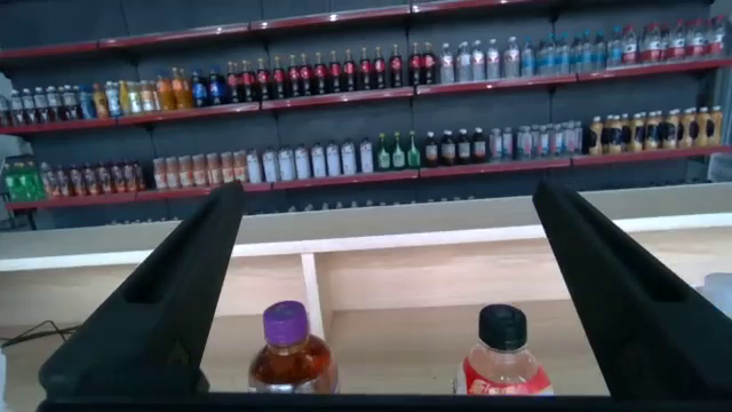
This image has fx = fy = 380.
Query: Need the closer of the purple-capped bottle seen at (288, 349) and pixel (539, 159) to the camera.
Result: The purple-capped bottle seen at (288, 349).
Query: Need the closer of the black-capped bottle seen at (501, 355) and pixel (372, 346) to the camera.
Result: The black-capped bottle seen at (501, 355).
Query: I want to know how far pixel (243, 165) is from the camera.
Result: Around 6.3ft.
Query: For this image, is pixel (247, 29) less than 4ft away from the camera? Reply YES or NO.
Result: NO.
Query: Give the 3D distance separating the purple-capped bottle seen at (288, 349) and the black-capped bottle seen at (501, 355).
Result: Around 0.5ft.
